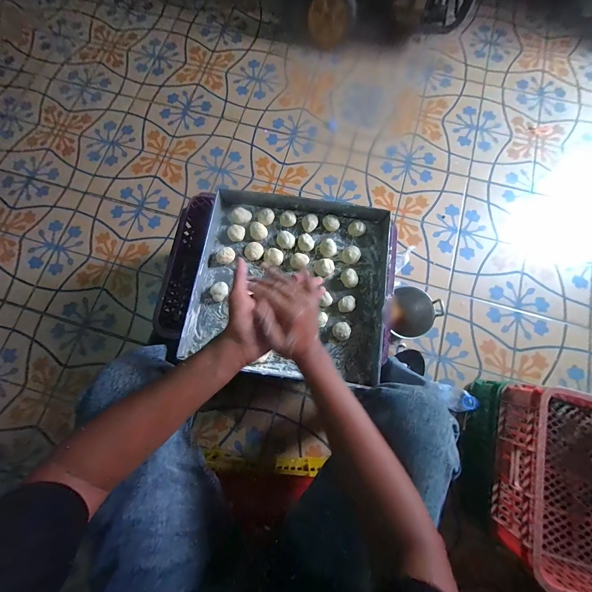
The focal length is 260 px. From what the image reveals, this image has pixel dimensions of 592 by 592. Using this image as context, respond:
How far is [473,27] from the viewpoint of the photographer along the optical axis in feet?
4.01

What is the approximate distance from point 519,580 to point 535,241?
3.651ft

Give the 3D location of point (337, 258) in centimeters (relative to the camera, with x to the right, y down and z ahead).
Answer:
(10.9, -9.9, 68.5)

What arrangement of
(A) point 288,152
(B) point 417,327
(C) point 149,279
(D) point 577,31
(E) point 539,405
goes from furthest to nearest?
(D) point 577,31, (A) point 288,152, (C) point 149,279, (B) point 417,327, (E) point 539,405

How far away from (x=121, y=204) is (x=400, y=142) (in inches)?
45.83

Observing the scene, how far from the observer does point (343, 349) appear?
0.64m

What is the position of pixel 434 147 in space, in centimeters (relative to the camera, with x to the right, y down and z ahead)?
(58.1, -62.1, 108.0)

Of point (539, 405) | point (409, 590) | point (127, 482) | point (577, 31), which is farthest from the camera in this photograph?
point (577, 31)

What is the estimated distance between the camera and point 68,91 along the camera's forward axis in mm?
1115

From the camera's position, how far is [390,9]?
1.10 metres

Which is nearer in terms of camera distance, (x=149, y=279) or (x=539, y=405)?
(x=539, y=405)

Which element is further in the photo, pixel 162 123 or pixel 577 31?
pixel 577 31

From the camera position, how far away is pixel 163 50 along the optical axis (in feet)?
3.83

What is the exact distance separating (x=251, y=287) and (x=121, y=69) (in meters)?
1.45

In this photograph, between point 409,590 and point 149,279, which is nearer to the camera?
point 409,590

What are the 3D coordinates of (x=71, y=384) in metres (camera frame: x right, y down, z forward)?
(-0.829, 0.327, 0.953)

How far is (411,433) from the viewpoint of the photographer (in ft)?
1.18

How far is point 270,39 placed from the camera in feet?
3.98

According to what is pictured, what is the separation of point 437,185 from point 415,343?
2.128 ft

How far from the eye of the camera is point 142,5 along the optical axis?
4.321ft

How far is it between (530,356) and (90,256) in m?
1.63

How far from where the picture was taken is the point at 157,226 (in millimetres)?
1008

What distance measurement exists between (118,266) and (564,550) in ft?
5.16
